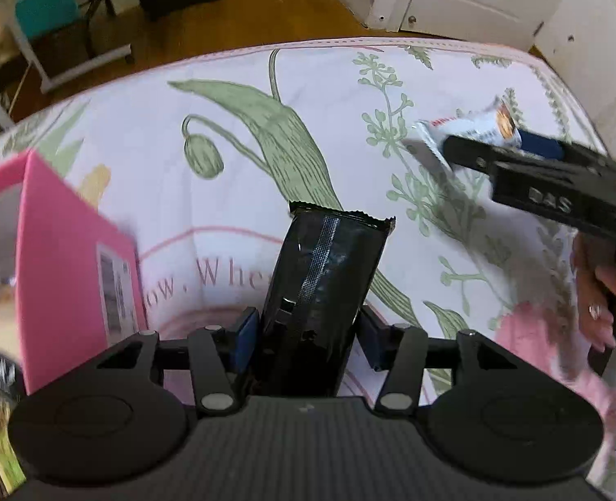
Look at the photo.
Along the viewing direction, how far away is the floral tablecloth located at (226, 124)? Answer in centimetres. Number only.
20.1
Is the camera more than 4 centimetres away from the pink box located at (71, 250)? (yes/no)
yes
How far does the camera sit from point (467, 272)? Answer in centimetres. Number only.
18.2
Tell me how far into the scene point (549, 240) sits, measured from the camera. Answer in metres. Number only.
0.198
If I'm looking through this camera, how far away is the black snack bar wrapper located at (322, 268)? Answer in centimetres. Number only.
12.8
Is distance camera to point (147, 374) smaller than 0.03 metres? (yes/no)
no
